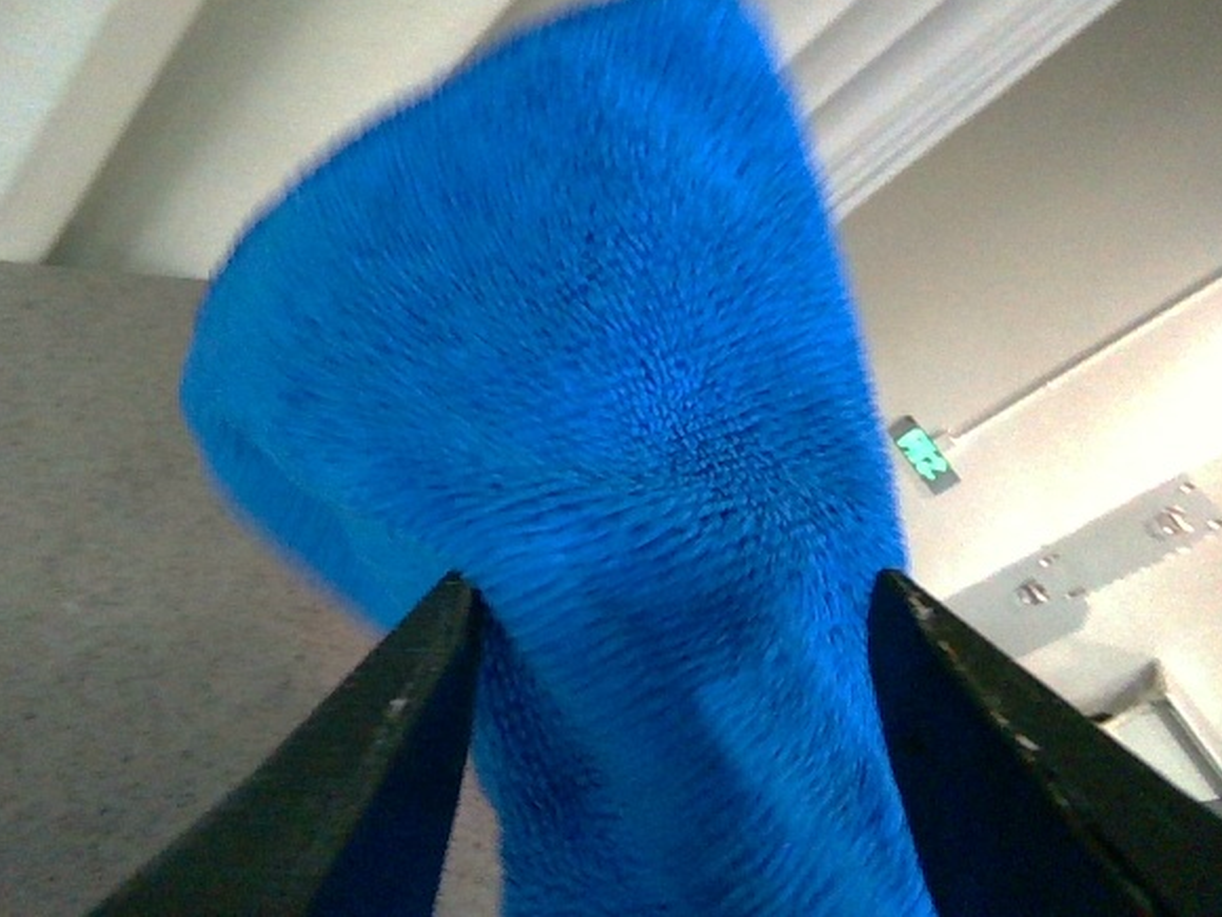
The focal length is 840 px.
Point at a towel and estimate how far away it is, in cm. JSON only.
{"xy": [531, 346], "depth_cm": 11.3}
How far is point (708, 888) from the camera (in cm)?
9.8
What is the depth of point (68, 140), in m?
0.419
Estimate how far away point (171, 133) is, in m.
0.485
